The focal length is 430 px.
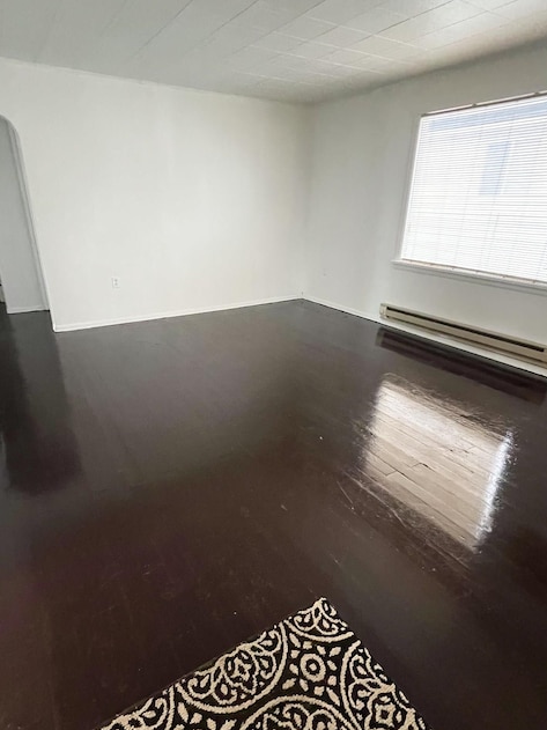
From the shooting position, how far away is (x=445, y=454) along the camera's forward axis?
2.68 meters

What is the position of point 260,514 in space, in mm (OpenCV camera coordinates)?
(-66, 739, 2090)

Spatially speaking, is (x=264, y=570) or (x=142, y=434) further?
(x=142, y=434)

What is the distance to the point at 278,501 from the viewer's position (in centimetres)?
218

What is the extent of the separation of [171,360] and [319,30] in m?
2.84

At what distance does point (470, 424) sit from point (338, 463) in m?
1.15

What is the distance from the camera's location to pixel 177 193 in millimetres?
5047

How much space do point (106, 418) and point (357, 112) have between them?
15.0 feet

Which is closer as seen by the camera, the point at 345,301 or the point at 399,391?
the point at 399,391

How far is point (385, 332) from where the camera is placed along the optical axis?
5.02 meters

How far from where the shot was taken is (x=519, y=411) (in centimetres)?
326

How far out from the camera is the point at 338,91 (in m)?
5.01

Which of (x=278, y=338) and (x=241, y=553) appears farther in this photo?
(x=278, y=338)

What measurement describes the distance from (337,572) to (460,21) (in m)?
3.59

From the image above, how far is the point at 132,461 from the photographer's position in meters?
2.47

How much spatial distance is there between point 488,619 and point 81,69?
17.1 ft

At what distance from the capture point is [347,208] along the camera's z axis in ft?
18.3

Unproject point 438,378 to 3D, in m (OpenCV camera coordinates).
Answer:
(1.45, 0.13, 3.81)

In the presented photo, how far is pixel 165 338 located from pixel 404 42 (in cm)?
334

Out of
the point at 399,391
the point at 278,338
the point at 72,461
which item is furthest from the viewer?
the point at 278,338

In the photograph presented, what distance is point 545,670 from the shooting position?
1444 mm

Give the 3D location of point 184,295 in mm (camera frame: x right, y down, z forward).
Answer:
(-1159, -891, 5485)

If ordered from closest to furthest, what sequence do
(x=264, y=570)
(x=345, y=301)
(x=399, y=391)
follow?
(x=264, y=570)
(x=399, y=391)
(x=345, y=301)
